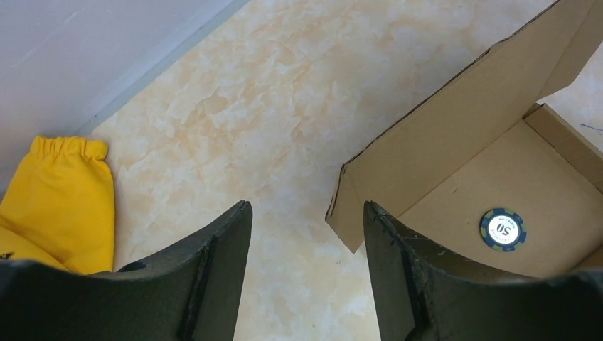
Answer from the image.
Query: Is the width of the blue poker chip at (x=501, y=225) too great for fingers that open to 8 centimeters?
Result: nope
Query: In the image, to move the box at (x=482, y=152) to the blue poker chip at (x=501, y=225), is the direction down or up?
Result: down
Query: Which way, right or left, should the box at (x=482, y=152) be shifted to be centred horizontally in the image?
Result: left
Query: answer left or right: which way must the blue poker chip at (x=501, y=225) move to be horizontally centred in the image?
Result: left
